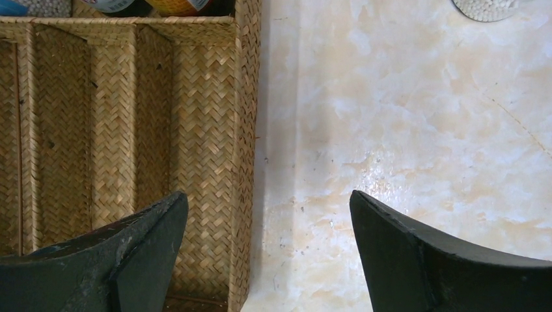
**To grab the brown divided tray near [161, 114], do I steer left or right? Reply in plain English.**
I'd say left.

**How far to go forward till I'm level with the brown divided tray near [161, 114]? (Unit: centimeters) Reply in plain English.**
About 11.4 cm.

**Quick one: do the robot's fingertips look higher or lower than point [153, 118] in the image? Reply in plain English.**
The robot's fingertips are lower in the image.

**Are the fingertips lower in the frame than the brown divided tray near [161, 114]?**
Yes.

